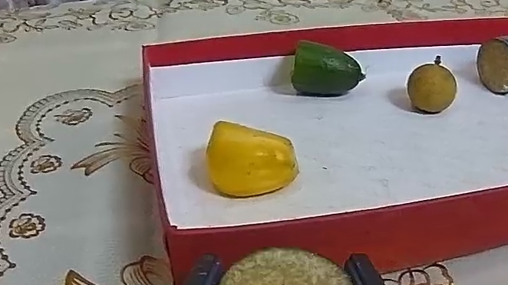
- For grasp planning: is the width of the brown round fruit @ column 430, row 86 more than 1.8 centimeters? Return a boolean.
- True
- where is the brown round fruit @ column 430, row 86 relative to the red cardboard tray @ column 404, row 171 in camera left/right, up/down, forward/back terms? No need to be exact.
- Right: 2 centimeters, up: 5 centimeters and forward: 4 centimeters
